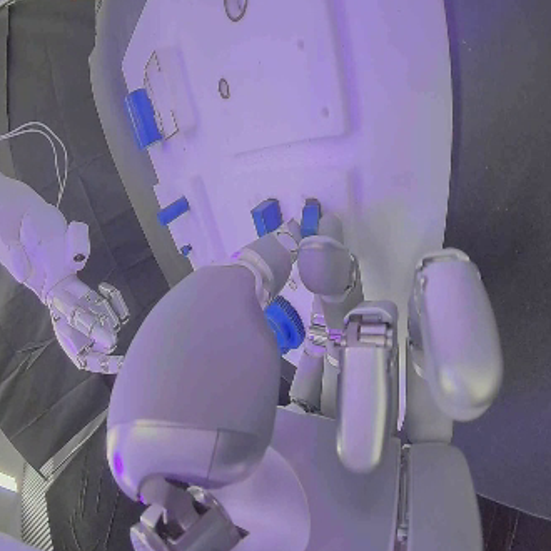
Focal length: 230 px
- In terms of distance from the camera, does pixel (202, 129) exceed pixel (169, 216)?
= No.
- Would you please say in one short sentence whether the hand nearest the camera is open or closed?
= The thumb and a finger are closed together in a pinch, while other fingers are extended.
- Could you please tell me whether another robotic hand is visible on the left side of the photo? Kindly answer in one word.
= Yes
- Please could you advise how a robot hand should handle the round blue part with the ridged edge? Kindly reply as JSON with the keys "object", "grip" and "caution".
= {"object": "round blue part with a ridged edge", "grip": "pinch it gently on opposite sides of its rim", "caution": "avoid squeezing hard, so the ridges are not damaged"}
